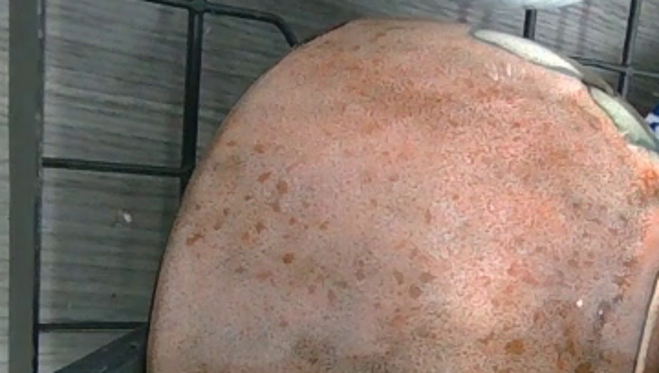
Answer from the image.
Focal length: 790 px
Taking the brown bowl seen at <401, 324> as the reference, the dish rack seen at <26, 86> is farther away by 8.1 centimetres.
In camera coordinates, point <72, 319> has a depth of 20.1 centimetres.
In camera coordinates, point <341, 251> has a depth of 11.0 centimetres.
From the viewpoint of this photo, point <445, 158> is 11.3 centimetres away.
